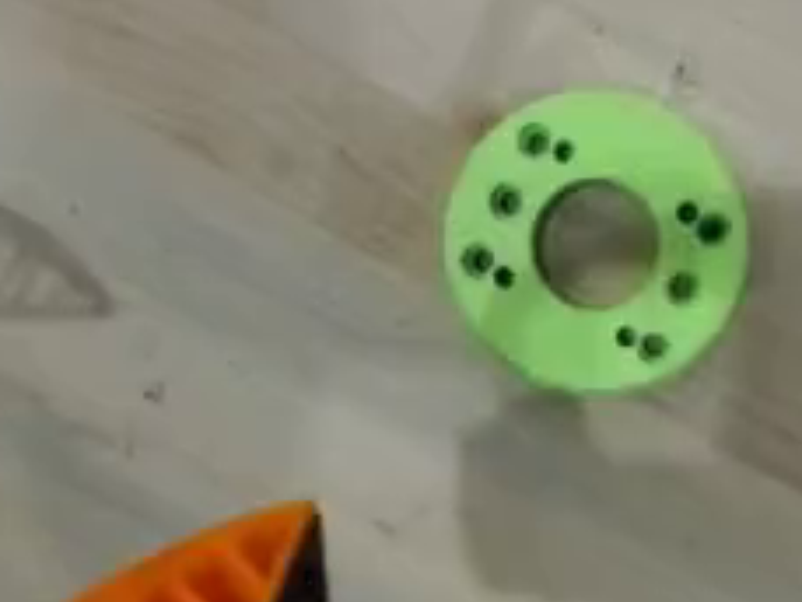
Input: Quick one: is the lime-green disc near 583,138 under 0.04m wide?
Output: no
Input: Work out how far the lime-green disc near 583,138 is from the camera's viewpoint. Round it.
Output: 37cm
